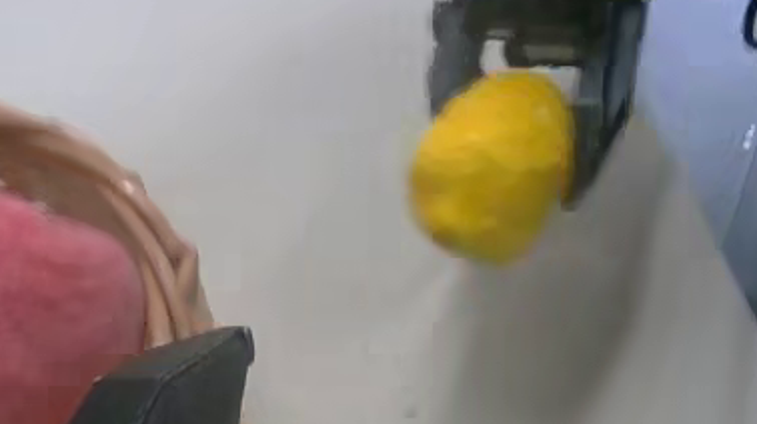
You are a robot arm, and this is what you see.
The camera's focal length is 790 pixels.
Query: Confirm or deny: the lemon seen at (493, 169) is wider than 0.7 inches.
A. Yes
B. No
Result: A. Yes
